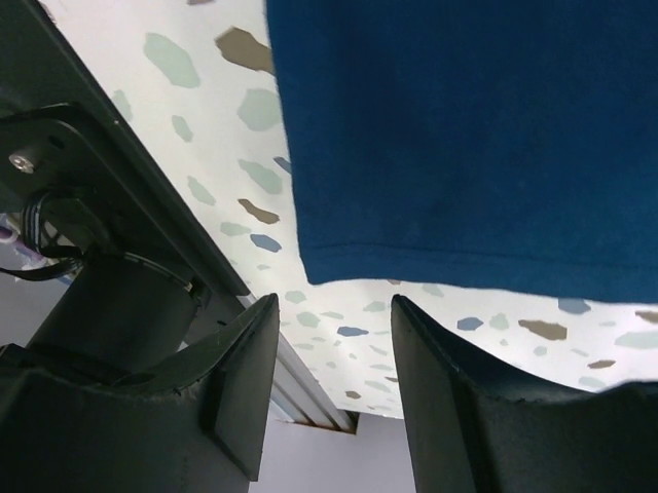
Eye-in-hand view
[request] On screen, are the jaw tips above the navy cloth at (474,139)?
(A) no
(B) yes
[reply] A
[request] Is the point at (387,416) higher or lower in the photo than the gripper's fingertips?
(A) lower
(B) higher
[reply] A
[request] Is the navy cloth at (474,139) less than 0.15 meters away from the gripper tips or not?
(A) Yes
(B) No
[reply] A
